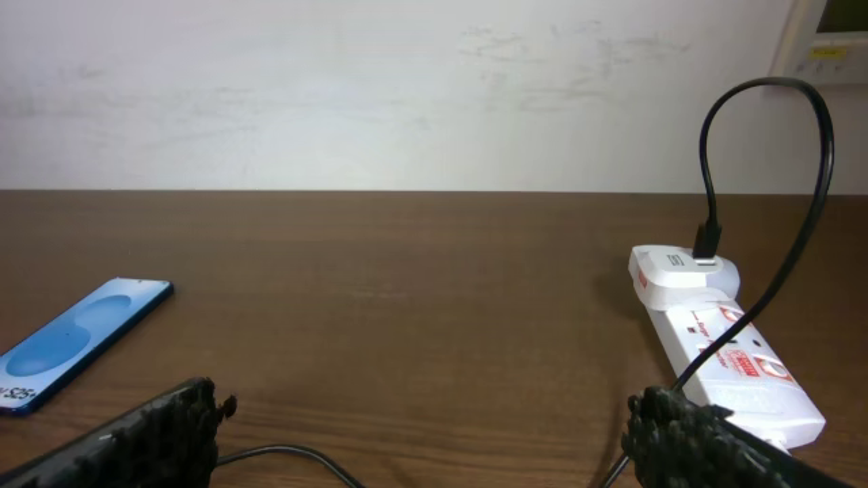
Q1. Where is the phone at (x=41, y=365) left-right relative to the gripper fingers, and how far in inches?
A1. 12.1 to the left

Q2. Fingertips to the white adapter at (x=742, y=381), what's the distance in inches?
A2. 11.1

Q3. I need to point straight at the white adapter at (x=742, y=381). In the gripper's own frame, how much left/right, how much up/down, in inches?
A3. 7.9 to the right, then 5.0 down

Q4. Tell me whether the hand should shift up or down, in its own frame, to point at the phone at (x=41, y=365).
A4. down

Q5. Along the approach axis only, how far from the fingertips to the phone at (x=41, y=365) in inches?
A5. 7.8

